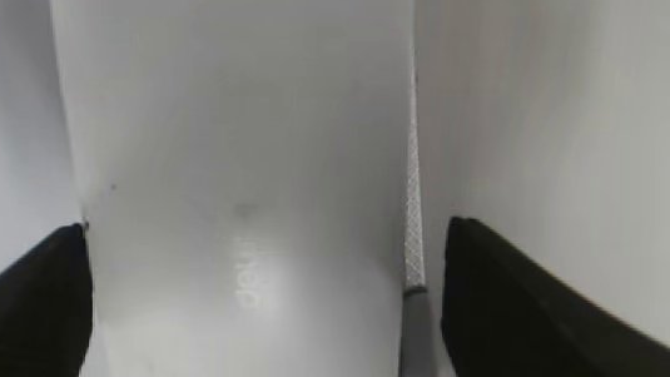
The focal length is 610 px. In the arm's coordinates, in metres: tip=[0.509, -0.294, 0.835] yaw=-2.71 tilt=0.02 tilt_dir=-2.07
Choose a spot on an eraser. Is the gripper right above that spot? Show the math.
Eraser: at (233, 133)
Where the gripper would land: (261, 175)
Offset right in the image: about -0.006 m
Offset up in the image: about 0.026 m
Image right, in the arm's axes = (cos(yaw), sin(yaw)) = (cos(-2.71), sin(-2.71)) = (-0.908, -0.418)
Image up, in the arm's axes = (-sin(yaw), cos(yaw)) = (0.418, -0.908)
Move = offset right * image right + offset up * image up = -0.006 * (-0.908, -0.418) + 0.026 * (0.418, -0.908) = (0.016, -0.021) m
New position = tip + move = (0.509, -0.294) + (0.016, -0.021) = (0.525, -0.315) m
Length of the move = sqrt(0.016^2 + (-0.021)^2) = 0.026 m
Lined up (within 0.02 m)? 0.026 >= 0.02, so no
